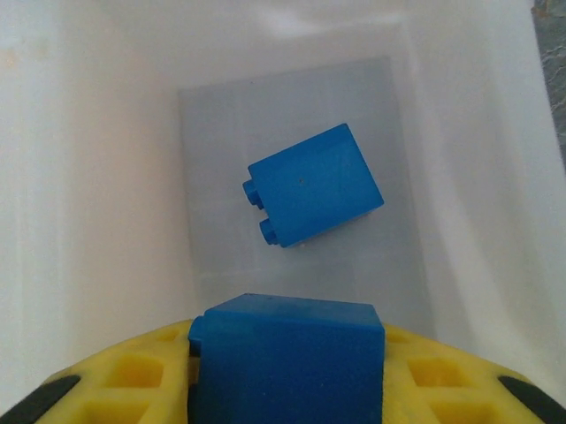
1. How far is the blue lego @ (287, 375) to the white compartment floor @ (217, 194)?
I get 10.6 centimeters.
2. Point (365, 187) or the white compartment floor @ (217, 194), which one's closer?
That's point (365, 187).
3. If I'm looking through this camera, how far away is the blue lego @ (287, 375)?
Maybe 6.3 centimeters.
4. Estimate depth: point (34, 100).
Depth: 8.4 centimeters.
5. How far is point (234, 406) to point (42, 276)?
About 5.6 centimeters, straight-line.
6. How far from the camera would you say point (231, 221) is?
15.5 centimeters, roughly.
